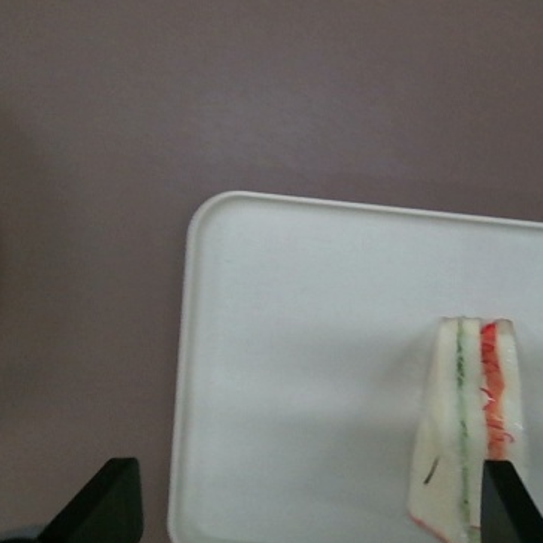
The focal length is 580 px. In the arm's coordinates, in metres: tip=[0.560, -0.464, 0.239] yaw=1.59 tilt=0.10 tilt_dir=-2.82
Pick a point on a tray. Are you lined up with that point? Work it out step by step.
Tray: pixel (316, 300)
Spot straight below the gripper: (350, 336)
Error right in the picture ≈ -0.023 m
Error up in the picture ≈ 0.024 m
Picture right, in the arm's axes = (cos(yaw), sin(yaw)) = (cos(1.59), sin(1.59)) = (-0.019, 1.000)
Picture up, in the arm's axes = (-sin(yaw), cos(yaw)) = (-1.000, -0.019)
Move = error right · picture right + error up · picture up = -0.023 · (-0.019, 1.000) + 0.024 · (-1.000, -0.019) = (-0.024, -0.023) m
Target = tip + move = (0.560, -0.464) + (-0.024, -0.023) = (0.536, -0.487) m
Distance to move = √((-0.024)² + (-0.023)²) = 0.033 m
Lined up (within 0.02 m)? 0.033 ≥ 0.02, so no
